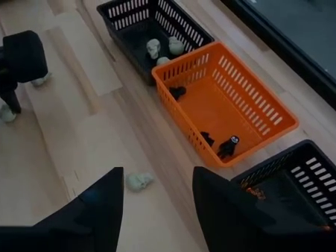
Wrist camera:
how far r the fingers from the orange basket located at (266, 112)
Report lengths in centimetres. 26.0
